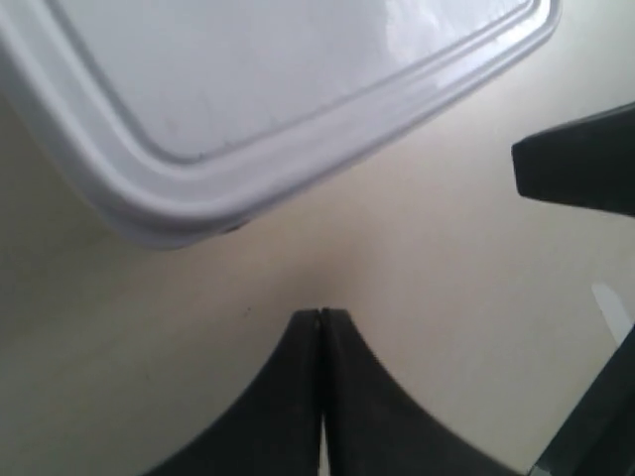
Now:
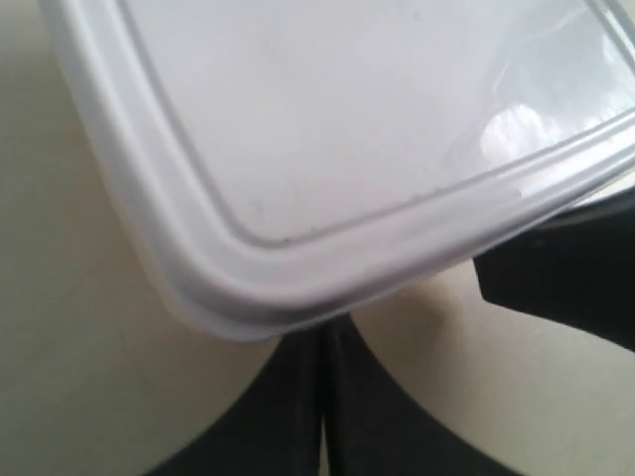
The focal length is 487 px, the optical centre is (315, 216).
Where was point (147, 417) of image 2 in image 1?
out of view
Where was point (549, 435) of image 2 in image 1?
out of view
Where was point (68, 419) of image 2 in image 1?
out of view
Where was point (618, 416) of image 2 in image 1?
out of view
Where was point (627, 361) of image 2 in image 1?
out of view
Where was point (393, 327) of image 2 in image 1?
out of view
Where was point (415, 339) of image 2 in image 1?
out of view
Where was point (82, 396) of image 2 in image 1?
out of view
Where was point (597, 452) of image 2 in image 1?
out of view
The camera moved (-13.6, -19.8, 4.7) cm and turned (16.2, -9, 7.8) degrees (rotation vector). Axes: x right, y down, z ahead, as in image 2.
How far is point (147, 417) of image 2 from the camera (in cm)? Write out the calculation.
Same point in image 1: out of view, so can't triangulate
Depth ≈ 14.0 cm
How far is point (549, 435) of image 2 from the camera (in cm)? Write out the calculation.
Same point in image 1: out of view, so can't triangulate
Depth ≈ 18.1 cm
